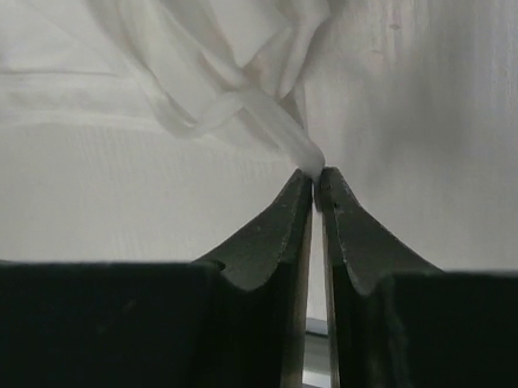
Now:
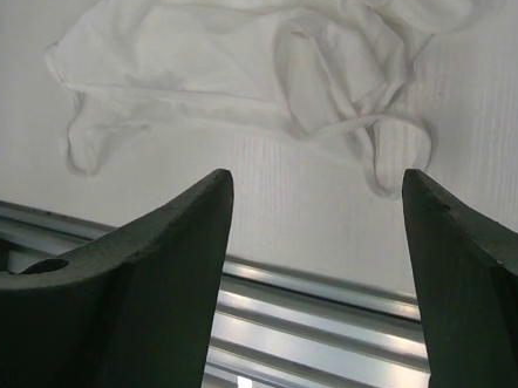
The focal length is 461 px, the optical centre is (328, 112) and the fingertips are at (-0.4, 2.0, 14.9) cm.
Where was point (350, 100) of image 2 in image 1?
[235, 63]
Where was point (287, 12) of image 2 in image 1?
out of view
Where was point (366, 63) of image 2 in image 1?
out of view
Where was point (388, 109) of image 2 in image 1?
[306, 67]
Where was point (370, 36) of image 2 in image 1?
out of view
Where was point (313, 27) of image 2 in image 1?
out of view
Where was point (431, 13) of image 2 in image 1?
out of view
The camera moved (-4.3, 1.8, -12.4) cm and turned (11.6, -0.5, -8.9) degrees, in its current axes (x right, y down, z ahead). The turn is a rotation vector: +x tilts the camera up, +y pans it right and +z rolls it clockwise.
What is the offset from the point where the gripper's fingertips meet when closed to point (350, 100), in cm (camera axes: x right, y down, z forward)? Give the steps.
Same point in image 1: (235, 63)
Lens distortion: small
Corrected for the turn = (235, 63) rotated by (-11.6, 0.5, 8.9) degrees = (241, 143)
Disparity in x = 241 − 350 = -109 px
Pixels from centre = 241 − 328 = -87 px
Depth = (focal length × move right − pixels from centre × move ahead) ÷ disparity = (461 × (-4.3) − (-87) × (-12.4)) ÷ (-109) = (-1982.3 − 1078.8) ÷ (-109) = -3061.1 ÷ (-109) = 28.1 cm
Right of the camera = (x − centre x) × depth ÷ focal length = (350 − 328) × 28.1 ÷ 461 = 1.3 cm
Down from the camera = (y − centre y) × depth ÷ focal length = (100 − 112) × 28.1 ÷ 461 = -0.7 cm
From the fingertips = (right, down, depth) − fingertips = (1.3, -0.7, 28.1) − (-0.4, 2.0, 14.9) = (1.7, -2.7, 13.2) cm
Would closing now pinch that exact spot? no
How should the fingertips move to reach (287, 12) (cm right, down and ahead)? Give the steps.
Same point in image 1: out of view, so can't triangulate
Estimated depth ≈ 29.0 cm
Right of the camera = (x − centre x) × depth ÷ focal length = (287 − 328) × 29.0 ÷ 461 = -2.6 cm
Down from the camera = (y − centre y) × depth ÷ focal length = (12 − 112) × 29.0 ÷ 461 = -6.3 cm
From the fingertips = (right, down, depth) − fingertips = (-2.6, -6.3, 29.0) − (-0.4, 2.0, 14.9) = (-2.2, -8.3, 14.1) cm
Would closing now pinch that exact spot? no
